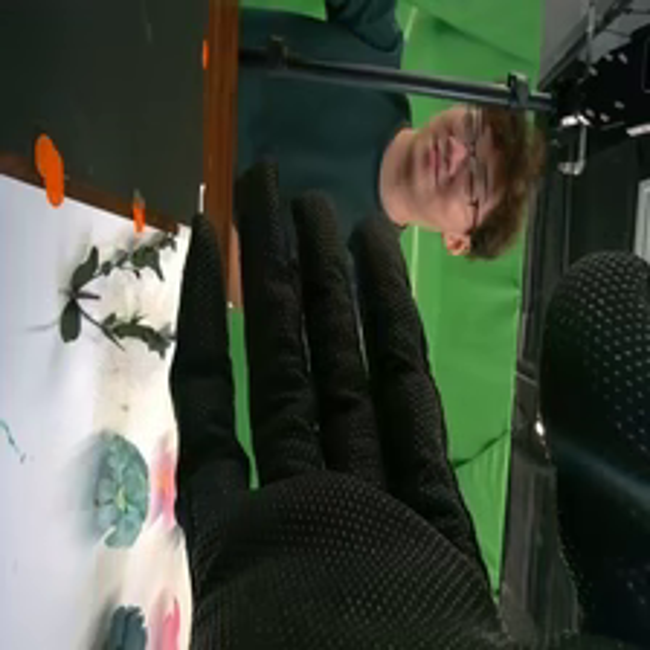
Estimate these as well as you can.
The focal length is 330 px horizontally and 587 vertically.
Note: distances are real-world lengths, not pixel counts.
What is the direct line distance between the spot at [593, 233] and the spot at [53, 538]? Answer: about 2641 millimetres
Can you tell how far the blue-green flower at [123, 491] is from the camera? Answer: about 223 millimetres
